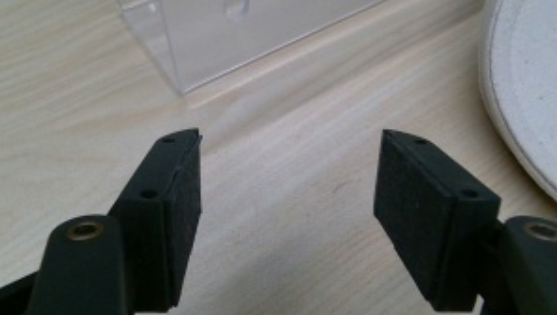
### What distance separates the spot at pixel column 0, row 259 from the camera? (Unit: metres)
0.129 m

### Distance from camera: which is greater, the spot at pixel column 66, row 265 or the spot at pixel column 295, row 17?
the spot at pixel column 295, row 17

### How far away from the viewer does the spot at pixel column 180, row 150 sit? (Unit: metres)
0.092 m

